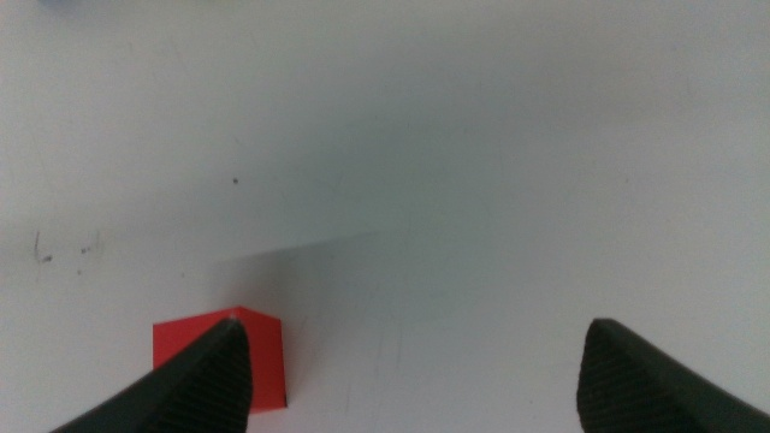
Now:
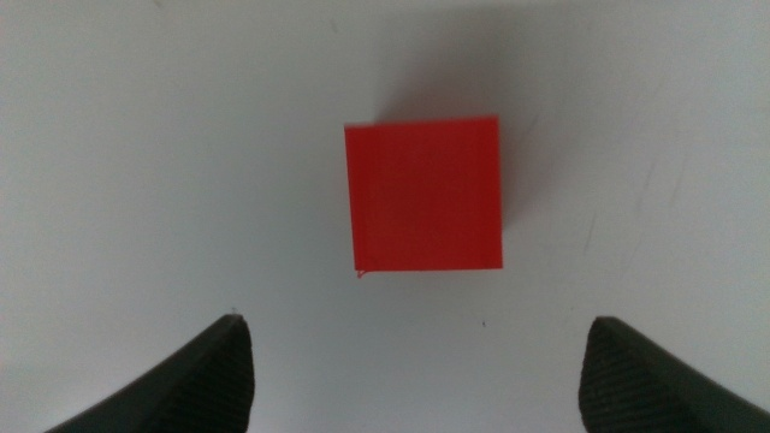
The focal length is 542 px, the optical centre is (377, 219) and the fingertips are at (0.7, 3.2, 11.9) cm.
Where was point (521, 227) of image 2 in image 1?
[302, 398]
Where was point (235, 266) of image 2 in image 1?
out of view
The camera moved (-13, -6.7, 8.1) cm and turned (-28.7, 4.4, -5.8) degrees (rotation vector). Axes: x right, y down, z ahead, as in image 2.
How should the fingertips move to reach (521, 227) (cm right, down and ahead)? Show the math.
Same point in image 1: (302, 398)
Lens distortion: small
Without the rotation = (302, 398) rotated by (28.7, -4.4, 5.8) degrees = (258, 110)
Parallax in x = 258 − 521 = -263 px
Pixels from centre = 258 − 377 = -119 px
Depth = (focal length × move right − pixels from centre × move ahead) ÷ parallax = (542 × (-13) − (-119) × 8.1) ÷ (-263) = (-7046 − (-963.9)) ÷ (-263) = -6082.1 ÷ (-263) = 23.1 cm
Right of the camera = (x − centre x) × depth ÷ focal length = (521 − 377) × 23.1 ÷ 542 = 6.1 cm
Down from the camera = (y − centre y) × depth ÷ focal length = (227 − 219) × 23.1 ÷ 542 = 0.3 cm
Offset = (right, down, depth) − fingertips = (6.1, 0.3, 23.1) − (0.7, 3.2, 11.9) = (5.4, -2.9, 11.2) cm
Is that point where the fingertips would close? no
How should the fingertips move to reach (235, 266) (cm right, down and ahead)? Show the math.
Same point in image 1: out of view, so can't triangulate
Depth ≈ 24.3 cm
Right of the camera = (x − centre x) × depth ÷ focal length = (235 − 377) × 24.3 ÷ 542 = -6.4 cm
Down from the camera = (y − centre y) × depth ÷ focal length = (266 − 219) × 24.3 ÷ 542 = 2.1 cm
Offset = (right, down, depth) − fingertips = (-6.4, 2.1, 24.3) − (0.7, 3.2, 11.9) = (-7.1, -1.1, 12.4) cm
Is that point where the fingertips would close? no
